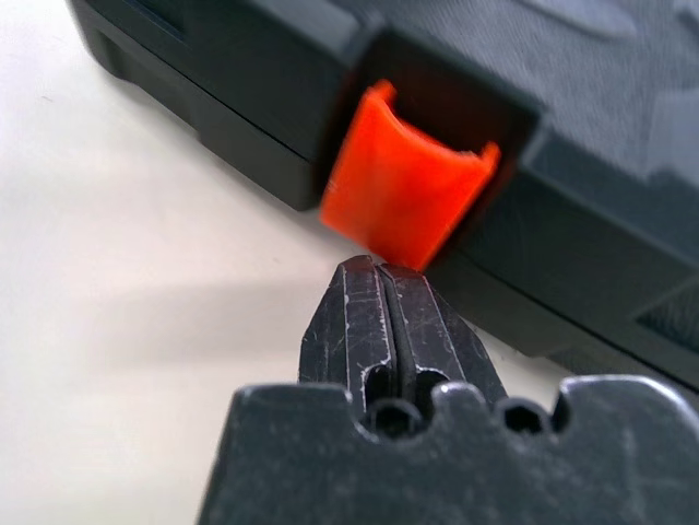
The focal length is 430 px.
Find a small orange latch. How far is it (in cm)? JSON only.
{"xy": [401, 190], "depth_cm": 8.0}
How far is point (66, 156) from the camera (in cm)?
12.2
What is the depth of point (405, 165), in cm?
7.5
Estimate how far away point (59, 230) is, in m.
0.111
